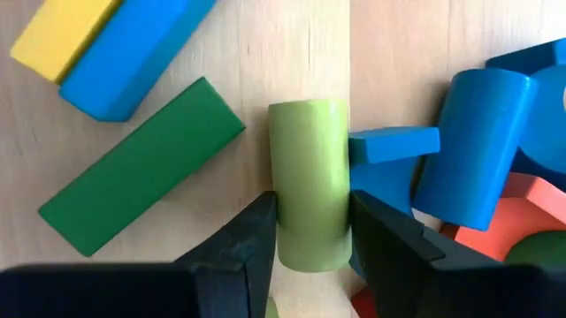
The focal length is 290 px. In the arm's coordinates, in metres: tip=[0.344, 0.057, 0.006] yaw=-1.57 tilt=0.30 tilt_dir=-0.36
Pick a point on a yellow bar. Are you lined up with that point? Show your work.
Yellow bar: at (61, 33)
Where the gripper would land: (309, 206)
Error right in the image ≈ -0.075 m
Error up in the image ≈ 0.055 m
Image right, in the arm's axes = (cos(yaw), sin(yaw)) = (cos(-1.57), sin(-1.57)) = (0.001, -1.000)
Image up, in the arm's axes = (-sin(yaw), cos(yaw)) = (1.000, 0.001)
Move = error right × image right + error up × image up = -0.075 × (0.001, -1.000) + 0.055 × (1.000, 0.001) = (0.055, 0.075) m
New position = tip + move = (0.344, 0.057) + (0.055, 0.075) = (0.399, 0.132) m
Length of the move = √(0.055² + 0.075²) = 0.093 m
Lined up (within 0.02 m)? 0.093 ≥ 0.02, so no
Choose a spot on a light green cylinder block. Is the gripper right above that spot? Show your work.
Light green cylinder block: at (309, 180)
Where the gripper would land: (309, 206)
Error right in the image ≈ -0.004 m
Error up in the image ≈ 0.012 m
Image right, in the arm's axes = (cos(yaw), sin(yaw)) = (cos(-1.57), sin(-1.57)) = (0.001, -1.000)
Image up, in the arm's axes = (-sin(yaw), cos(yaw)) = (1.000, 0.001)
Move = error right × image right + error up × image up = -0.004 × (0.001, -1.000) + 0.012 × (1.000, 0.001) = (0.012, 0.004) m
New position = tip + move = (0.344, 0.057) + (0.012, 0.004) = (0.356, 0.061) m
Length of the move = √(0.012² + 0.004²) = 0.013 m
Lined up (within 0.02 m)? 0.013 < 0.02, so yes
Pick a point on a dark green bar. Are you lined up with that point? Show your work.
Dark green bar: at (141, 166)
Where the gripper would land: (309, 206)
Error right in the image ≈ -0.059 m
Error up in the image ≈ 0.017 m
Image right, in the arm's axes = (cos(yaw), sin(yaw)) = (cos(-1.57), sin(-1.57)) = (0.001, -1.000)
Image up, in the arm's axes = (-sin(yaw), cos(yaw)) = (1.000, 0.001)
Move = error right × image right + error up × image up = -0.059 × (0.001, -1.000) + 0.017 × (1.000, 0.001) = (0.017, 0.059) m
New position = tip + move = (0.344, 0.057) + (0.017, 0.059) = (0.361, 0.116) m
Length of the move = √(0.017² + 0.059²) = 0.061 m
Lined up (within 0.02 m)? 0.061 ≥ 0.02, so no
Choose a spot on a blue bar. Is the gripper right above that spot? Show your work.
Blue bar: at (133, 54)
Where the gripper would land: (309, 206)
Error right in the image ≈ -0.057 m
Error up in the image ≈ 0.051 m
Image right, in the arm's axes = (cos(yaw), sin(yaw)) = (cos(-1.57), sin(-1.57)) = (0.001, -1.000)
Image up, in the arm's axes = (-sin(yaw), cos(yaw)) = (1.000, 0.001)
Move = error right × image right + error up × image up = -0.057 × (0.001, -1.000) + 0.051 × (1.000, 0.001) = (0.051, 0.057) m
New position = tip + move = (0.344, 0.057) + (0.051, 0.057) = (0.395, 0.114) m
Length of the move = √(0.051² + 0.057²) = 0.076 m
Lined up (within 0.02 m)? 0.076 ≥ 0.02, so no
